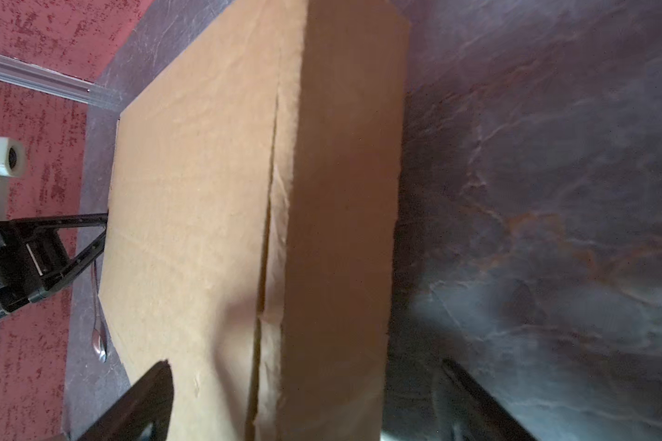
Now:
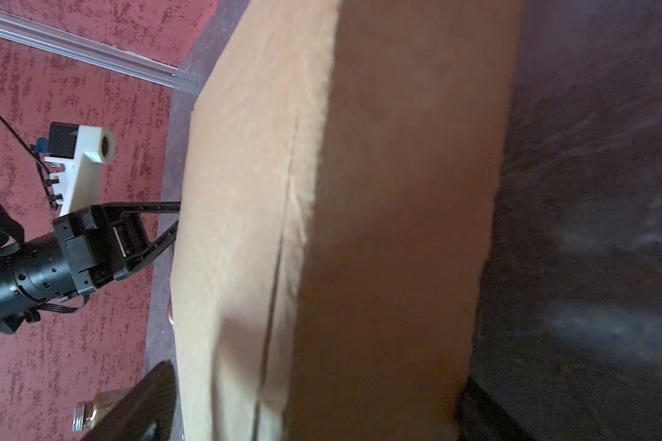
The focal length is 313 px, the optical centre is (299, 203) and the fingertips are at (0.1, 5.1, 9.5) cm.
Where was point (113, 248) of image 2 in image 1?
[27, 267]
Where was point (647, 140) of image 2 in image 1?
[462, 121]
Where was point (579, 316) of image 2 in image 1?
[436, 246]
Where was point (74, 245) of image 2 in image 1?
out of view
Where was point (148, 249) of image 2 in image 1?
[69, 266]
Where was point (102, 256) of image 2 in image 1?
[13, 276]
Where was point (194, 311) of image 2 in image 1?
[155, 305]
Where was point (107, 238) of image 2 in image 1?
[18, 256]
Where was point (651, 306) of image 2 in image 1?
[472, 229]
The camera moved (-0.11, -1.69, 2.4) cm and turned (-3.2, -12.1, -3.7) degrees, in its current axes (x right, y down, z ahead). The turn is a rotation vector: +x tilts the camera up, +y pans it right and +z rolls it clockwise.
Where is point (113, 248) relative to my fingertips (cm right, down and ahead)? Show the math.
In image 1: (27, 267)
Lens distortion: small
Without the rotation = (27, 267) rotated by (3.2, 12.1, 3.7) degrees = (125, 228)
Parallax in y = 228 - 248 = -20 px
Pixels from centre = 228 - 203 = 25 px
Depth = (focal length · move down - pixels from centre · move ahead) / parallax = (313 · (-1.69) - 25 · 2.4) / (-20) = (-528.97 - 60) / (-20) = -588.97 / (-20) = 29.4 cm
Right of the camera ≈ -17.5 cm
Down from the camera ≈ 4.0 cm
From the fingertips = (right, down, depth) - fingertips = (-17.5, 4.0, 29.4) - (0.1, 5.1, 9.5) = (-17.6, -1.1, 19.9) cm
Between the fingers? no
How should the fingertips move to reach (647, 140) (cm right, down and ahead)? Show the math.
In image 1: (462, 121)
Lens distortion: small
Without the rotation = (462, 121) rotated by (3.2, 12.1, 3.7) degrees = (569, 103)
Parallax in x = 569 - 647 = -78 px
Pixels from centre = 569 - 299 = 270 px
Depth = (focal length · move right - pixels from centre · move ahead) / parallax = (313 · (-0.11) - 270 · 2.4) / (-78) = (-34.43 - 648) / (-78) = -682.43 / (-78) = 8.7 cm
Right of the camera ≈ 9.8 cm
Down from the camera ≈ -1.6 cm
From the fingertips = (right, down, depth) - fingertips = (9.8, -1.6, 8.7) - (0.1, 5.1, 9.5) = (9.7, -6.7, -0.8) cm
Between the fingers? no
